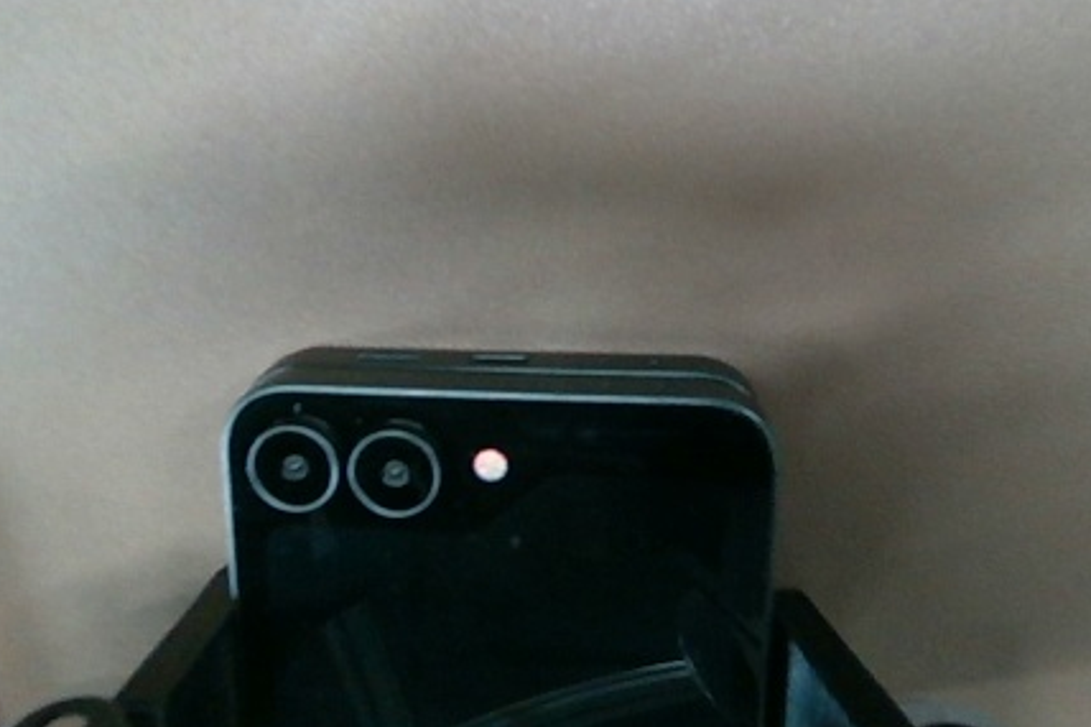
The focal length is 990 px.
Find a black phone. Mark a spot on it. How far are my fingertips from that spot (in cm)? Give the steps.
Where the fingertips would meet: at (517, 606), depth ≈ 16.4 cm
Black phone: at (500, 554), depth ≈ 13.0 cm
Ahead = object depth - fingertip depth = 13.0 - 16.4 = -3.4 cm
Right of the fingertips ≈ 0.0 cm
Down from the fingertips ≈ -2.0 cm
Distance = sqrt(ahead^2 + right^2 + down^2) = sqrt((-3.4)^2 + 0.0^2 + (-2.0)^2) = 3.9 cm
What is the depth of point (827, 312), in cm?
13.1
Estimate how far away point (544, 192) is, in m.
0.131
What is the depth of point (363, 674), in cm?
13.4
